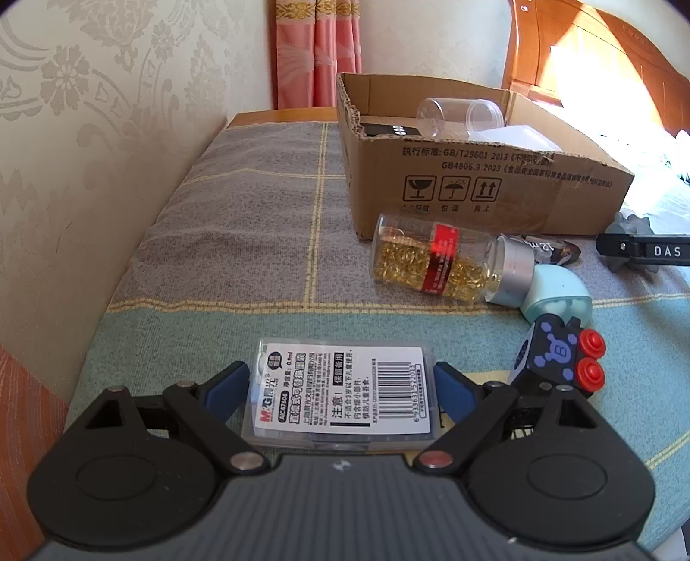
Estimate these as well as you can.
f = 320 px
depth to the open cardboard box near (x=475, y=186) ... 19.0 cm
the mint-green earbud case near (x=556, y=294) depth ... 16.4 cm
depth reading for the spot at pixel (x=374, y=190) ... 19.0 cm
